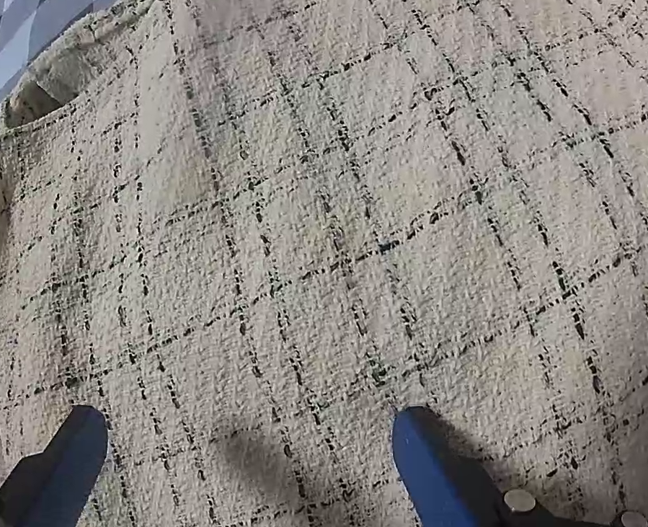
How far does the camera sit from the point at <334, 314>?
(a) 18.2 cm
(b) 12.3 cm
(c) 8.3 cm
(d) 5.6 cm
b

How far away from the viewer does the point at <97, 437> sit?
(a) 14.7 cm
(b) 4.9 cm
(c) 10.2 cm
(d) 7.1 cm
c

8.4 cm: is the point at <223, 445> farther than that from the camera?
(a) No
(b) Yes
b

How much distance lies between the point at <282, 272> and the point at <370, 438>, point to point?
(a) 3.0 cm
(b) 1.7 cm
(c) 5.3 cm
c

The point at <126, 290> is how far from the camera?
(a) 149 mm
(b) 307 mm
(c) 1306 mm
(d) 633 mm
a

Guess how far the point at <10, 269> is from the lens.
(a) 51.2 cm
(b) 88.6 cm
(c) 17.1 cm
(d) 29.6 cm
c

